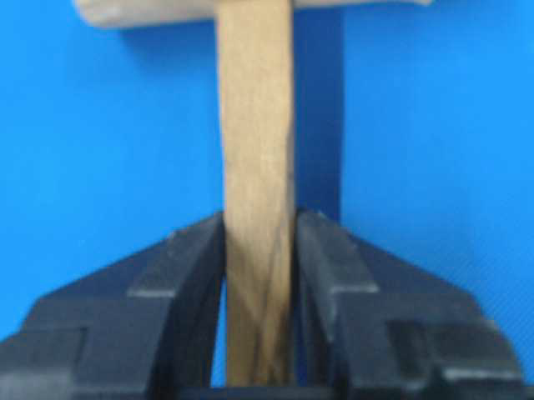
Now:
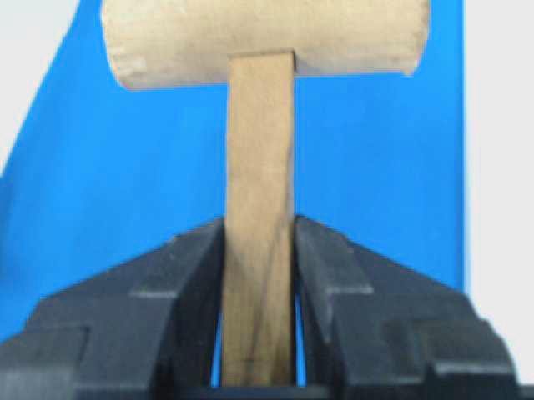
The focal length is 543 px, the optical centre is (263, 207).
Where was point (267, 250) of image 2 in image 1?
moved
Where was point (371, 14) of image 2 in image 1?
out of view
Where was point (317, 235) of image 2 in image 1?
on the gripper
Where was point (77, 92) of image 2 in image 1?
out of view
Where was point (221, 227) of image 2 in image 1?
on the gripper
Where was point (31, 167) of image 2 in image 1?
out of view
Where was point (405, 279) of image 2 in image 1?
on the gripper
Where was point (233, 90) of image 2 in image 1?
moved
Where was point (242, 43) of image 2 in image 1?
out of view
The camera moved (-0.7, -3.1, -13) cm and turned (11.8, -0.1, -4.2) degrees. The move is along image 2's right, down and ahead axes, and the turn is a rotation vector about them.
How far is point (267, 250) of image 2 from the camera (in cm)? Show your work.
Match in image 1: it moved, so can't triangulate
Estimated depth ≈ 12.9 cm
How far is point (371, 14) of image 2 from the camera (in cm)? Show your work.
Match in image 1: out of view, so can't triangulate
Estimated depth ≈ 13.6 cm
